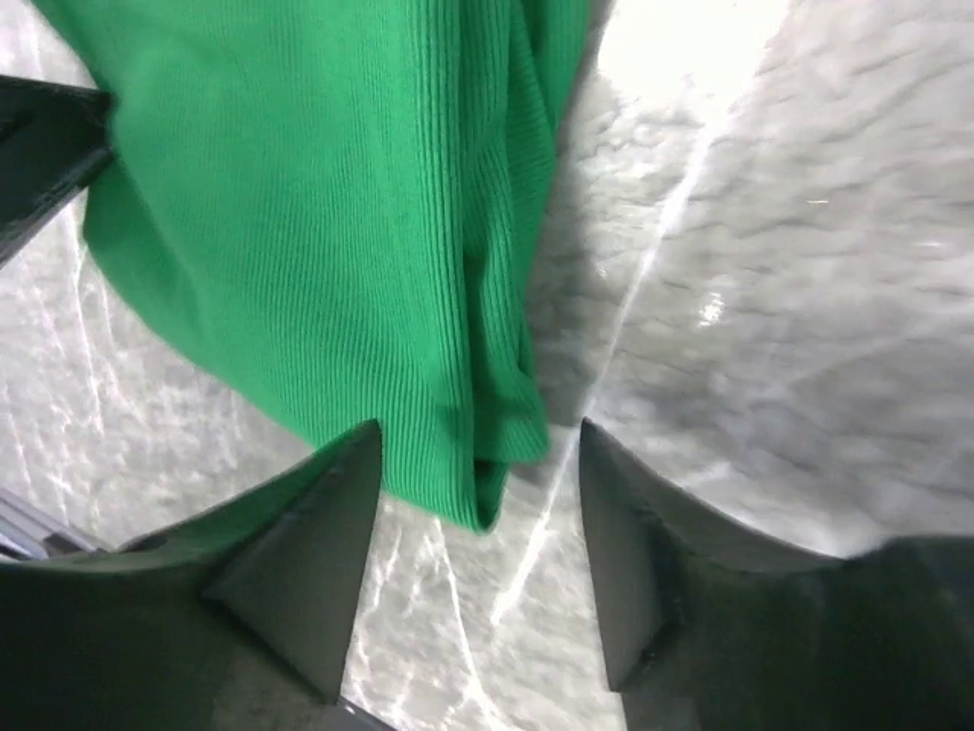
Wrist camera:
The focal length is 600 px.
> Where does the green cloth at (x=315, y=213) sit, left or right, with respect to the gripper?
left
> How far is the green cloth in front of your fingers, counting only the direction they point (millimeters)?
51 mm
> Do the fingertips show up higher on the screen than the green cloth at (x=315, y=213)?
no
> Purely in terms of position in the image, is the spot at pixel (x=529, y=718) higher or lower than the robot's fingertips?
lower
